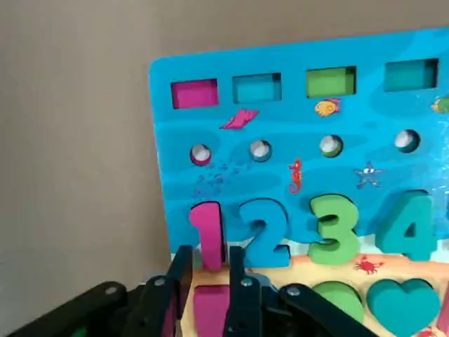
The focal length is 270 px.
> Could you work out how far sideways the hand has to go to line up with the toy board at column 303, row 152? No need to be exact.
5cm right
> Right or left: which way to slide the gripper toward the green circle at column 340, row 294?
right
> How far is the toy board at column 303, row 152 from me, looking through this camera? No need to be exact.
approx. 14cm
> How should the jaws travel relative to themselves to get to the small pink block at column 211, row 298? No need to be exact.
0cm right, 2cm down, 1cm back
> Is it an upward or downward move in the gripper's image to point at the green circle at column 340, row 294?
down
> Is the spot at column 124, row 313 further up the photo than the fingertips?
no
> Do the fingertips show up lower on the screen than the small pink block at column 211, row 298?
no
